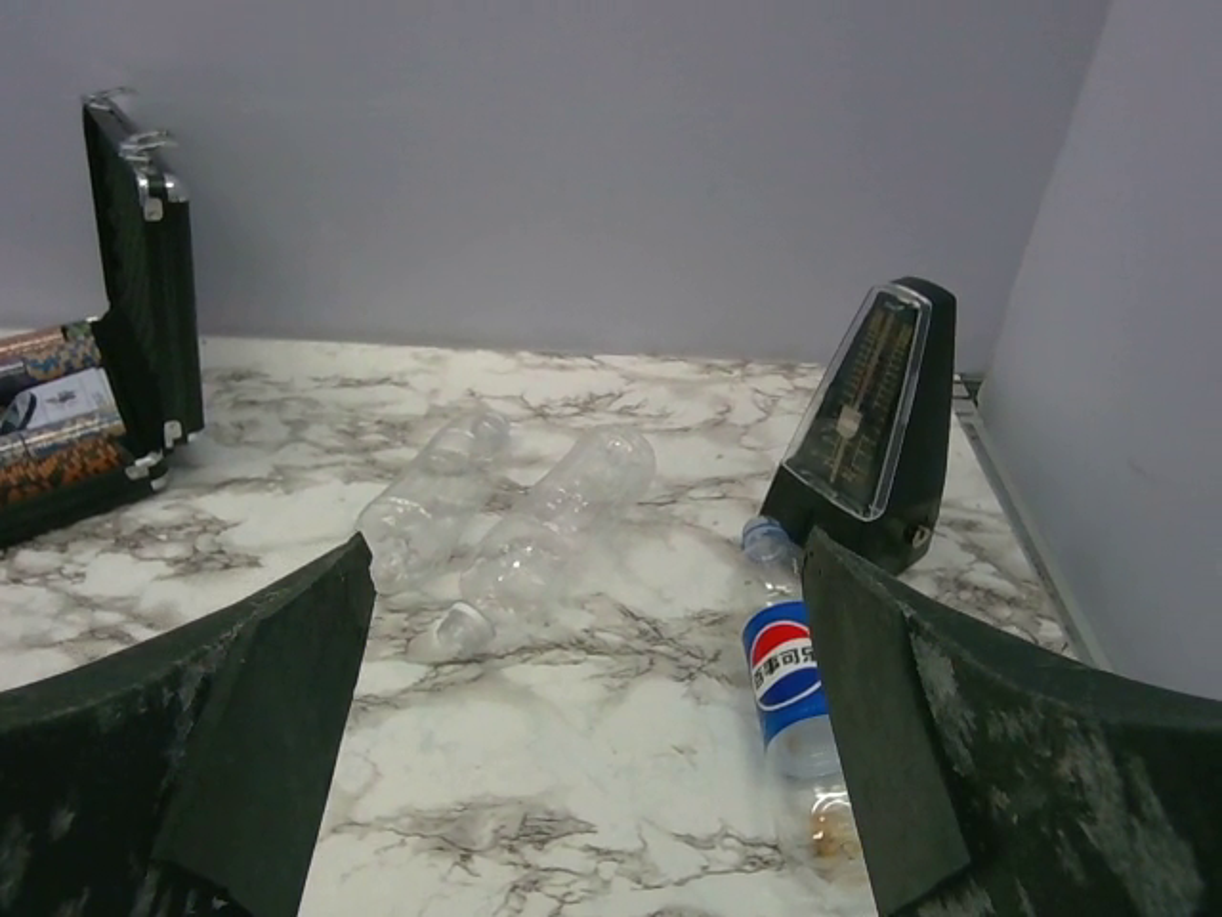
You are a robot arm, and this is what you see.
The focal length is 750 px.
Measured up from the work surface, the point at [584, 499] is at 5cm.
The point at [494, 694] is 0cm above the work surface.
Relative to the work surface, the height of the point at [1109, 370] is 11cm.
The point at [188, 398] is 8cm above the work surface.
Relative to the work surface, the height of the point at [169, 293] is 16cm.
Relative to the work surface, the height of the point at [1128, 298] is 16cm.
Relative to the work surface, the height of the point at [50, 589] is 0cm.
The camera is 39cm above the work surface.
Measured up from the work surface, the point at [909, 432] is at 12cm.
